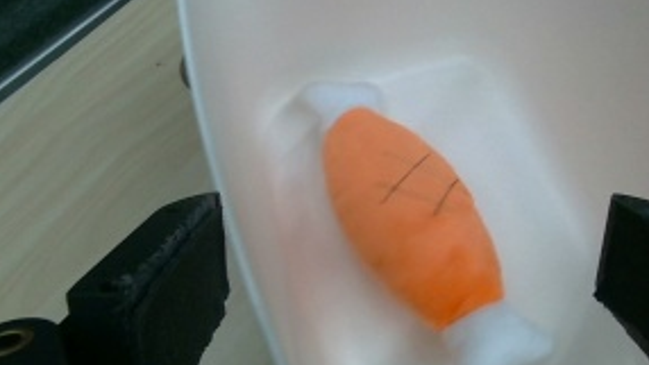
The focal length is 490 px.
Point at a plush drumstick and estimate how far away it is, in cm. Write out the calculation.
Location: (405, 207)
Opposite edges: (360, 260), (471, 197)
Size in the image = sqrt((471 - 360)^2 + (260 - 197)^2) = 128 px
True size: about 6.3 cm
Distance from the camera = focal length * true size / size in the image = 490 * 6.3 / 128 = 24.1 cm
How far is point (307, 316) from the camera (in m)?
0.26
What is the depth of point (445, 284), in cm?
22.6
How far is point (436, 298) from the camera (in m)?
0.23
